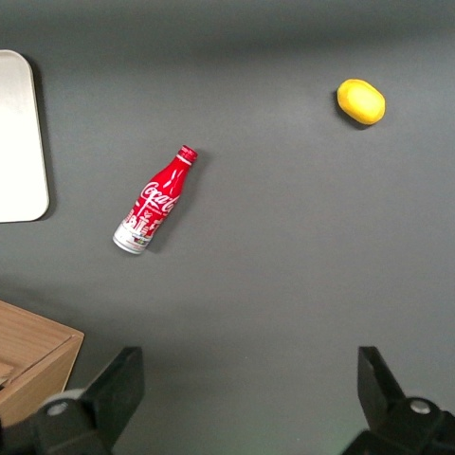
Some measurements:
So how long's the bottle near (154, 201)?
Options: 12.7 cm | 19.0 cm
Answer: 19.0 cm
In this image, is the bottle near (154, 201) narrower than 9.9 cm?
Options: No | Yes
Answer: Yes
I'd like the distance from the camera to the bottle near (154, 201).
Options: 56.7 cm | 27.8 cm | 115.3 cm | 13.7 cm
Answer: 56.7 cm
